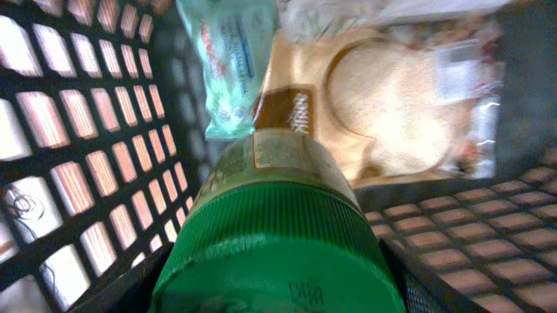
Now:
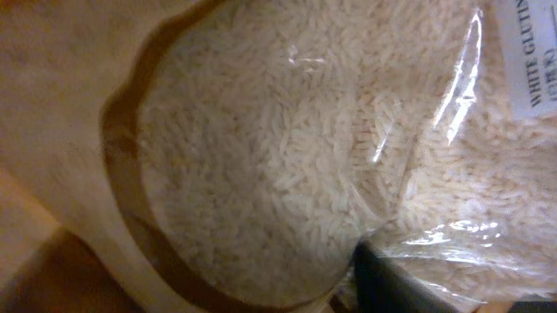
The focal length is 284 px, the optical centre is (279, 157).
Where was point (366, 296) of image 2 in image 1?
on the gripper
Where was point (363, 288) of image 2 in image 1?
on the gripper
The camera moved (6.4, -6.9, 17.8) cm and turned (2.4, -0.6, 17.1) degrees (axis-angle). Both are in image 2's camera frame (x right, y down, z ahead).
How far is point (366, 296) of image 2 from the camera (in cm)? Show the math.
Match in image 1: it moves with the camera, so can't triangulate
Depth: about 7.0 cm
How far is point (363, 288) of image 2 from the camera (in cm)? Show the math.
Match in image 1: it moves with the camera, so can't triangulate
Depth: about 7.2 cm
